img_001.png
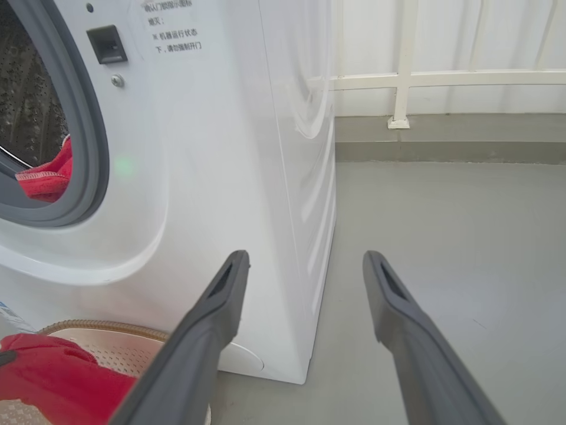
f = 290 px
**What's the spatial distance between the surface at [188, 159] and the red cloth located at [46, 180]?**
201 mm

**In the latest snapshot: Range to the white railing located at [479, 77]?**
796 mm

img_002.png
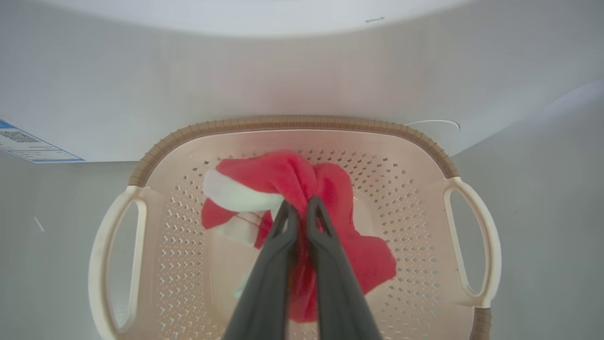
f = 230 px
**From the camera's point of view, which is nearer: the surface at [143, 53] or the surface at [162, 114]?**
the surface at [143, 53]

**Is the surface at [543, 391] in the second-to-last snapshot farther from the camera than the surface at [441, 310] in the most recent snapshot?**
yes

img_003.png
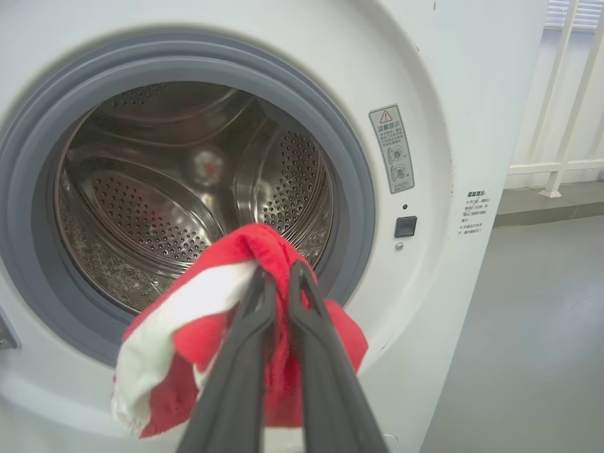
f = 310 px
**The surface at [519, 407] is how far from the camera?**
607 mm

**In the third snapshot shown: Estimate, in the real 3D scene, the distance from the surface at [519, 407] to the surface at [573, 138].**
1268 mm

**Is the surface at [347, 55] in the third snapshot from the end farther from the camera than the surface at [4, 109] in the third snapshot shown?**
yes

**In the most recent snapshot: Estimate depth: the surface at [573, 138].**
1327 mm

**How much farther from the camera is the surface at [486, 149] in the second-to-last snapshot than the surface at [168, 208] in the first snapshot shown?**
183 mm

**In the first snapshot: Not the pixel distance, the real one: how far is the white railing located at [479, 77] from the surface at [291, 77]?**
839 mm

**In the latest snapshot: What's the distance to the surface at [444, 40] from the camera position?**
225 mm

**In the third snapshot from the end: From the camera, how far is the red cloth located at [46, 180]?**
298 mm

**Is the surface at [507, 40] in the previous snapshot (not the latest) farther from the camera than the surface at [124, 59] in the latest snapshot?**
no

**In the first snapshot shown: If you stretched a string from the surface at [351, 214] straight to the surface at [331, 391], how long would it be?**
414 mm

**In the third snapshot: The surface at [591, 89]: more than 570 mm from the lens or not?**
yes

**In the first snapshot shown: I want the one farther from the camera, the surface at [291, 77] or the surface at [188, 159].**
the surface at [291, 77]

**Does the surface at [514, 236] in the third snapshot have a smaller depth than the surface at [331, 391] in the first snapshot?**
no

